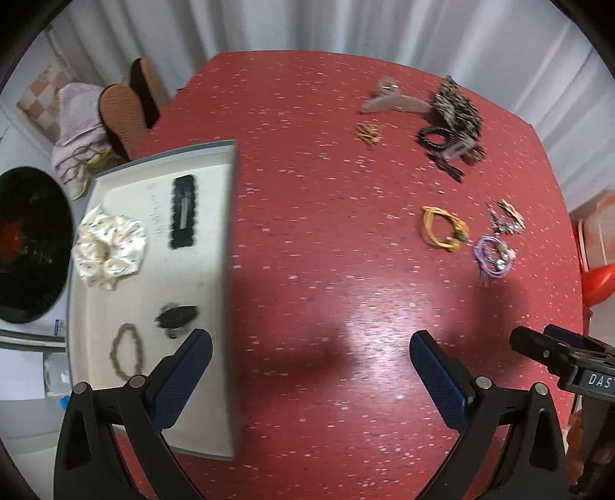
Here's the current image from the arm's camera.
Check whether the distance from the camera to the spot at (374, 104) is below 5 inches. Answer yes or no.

No

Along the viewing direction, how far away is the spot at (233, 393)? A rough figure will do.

7 inches

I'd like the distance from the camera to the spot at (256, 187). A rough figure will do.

9 inches

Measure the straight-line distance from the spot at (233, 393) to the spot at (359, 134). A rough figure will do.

12 inches

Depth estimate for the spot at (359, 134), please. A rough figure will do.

10 inches

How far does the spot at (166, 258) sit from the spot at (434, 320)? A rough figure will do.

10 inches

